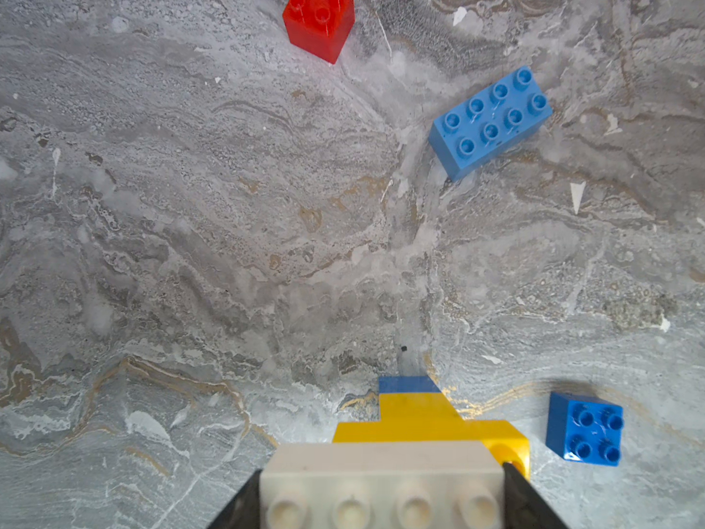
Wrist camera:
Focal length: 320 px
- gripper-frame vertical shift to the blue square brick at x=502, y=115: up by 9.1 cm
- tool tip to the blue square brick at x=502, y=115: 18.6 cm
